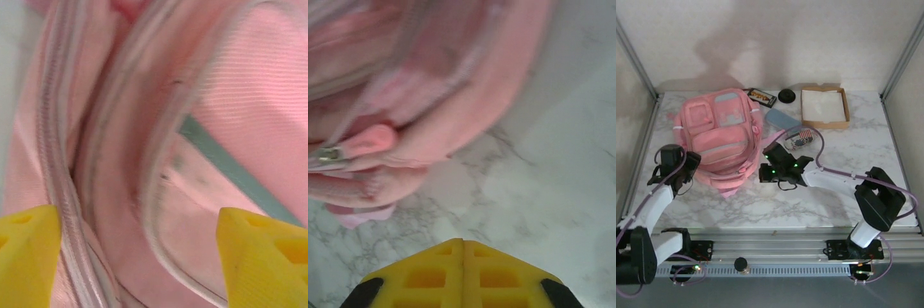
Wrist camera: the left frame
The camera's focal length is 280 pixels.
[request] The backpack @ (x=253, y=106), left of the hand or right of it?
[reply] right
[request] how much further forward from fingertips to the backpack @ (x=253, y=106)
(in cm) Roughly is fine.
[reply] roughly 8 cm
